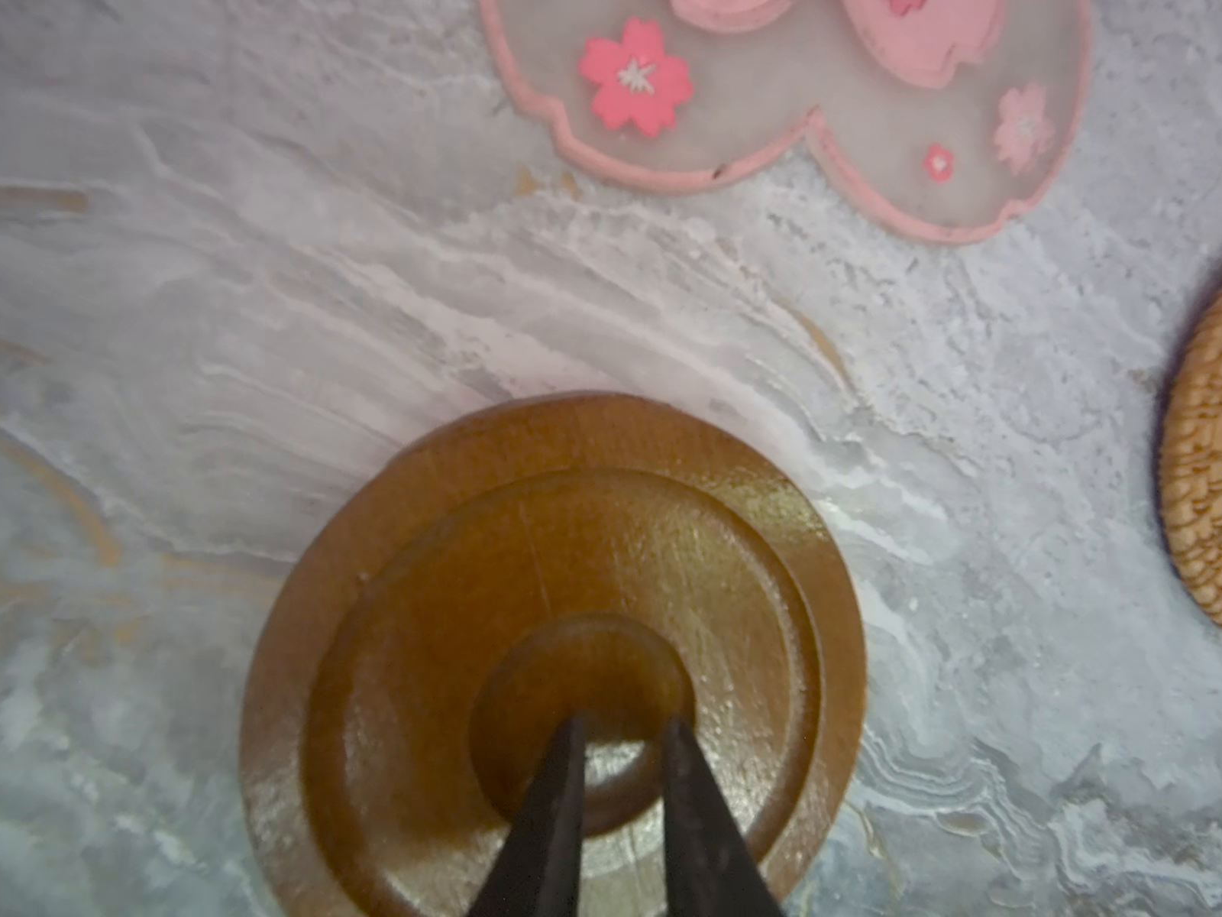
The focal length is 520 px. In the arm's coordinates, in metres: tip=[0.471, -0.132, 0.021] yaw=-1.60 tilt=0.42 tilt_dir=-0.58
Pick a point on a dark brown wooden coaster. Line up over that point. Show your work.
Dark brown wooden coaster: pixel (453, 594)
Where the gripper would land: (626, 741)
Offset right in the picture ≈ -0.030 m
Offset up in the picture ≈ 0.029 m
Picture right, in the arm's axes = (cos(yaw), sin(yaw)) = (cos(-1.60), sin(-1.60)) = (-0.029, -1.000)
Picture up, in the arm's axes = (-sin(yaw), cos(yaw)) = (1.000, -0.029)
Move = offset right · picture right + offset up · picture up = -0.030 · (-0.029, -1.000) + 0.029 · (1.000, -0.029) = (0.030, 0.029) m
Target = tip + move = (0.471, -0.132) + (0.030, 0.029) = (0.501, -0.103) m
Length of the move = √(0.030² + 0.029²) = 0.042 m
Lined up to begin with (within 0.02 m)? 0.042 ≥ 0.02, so no
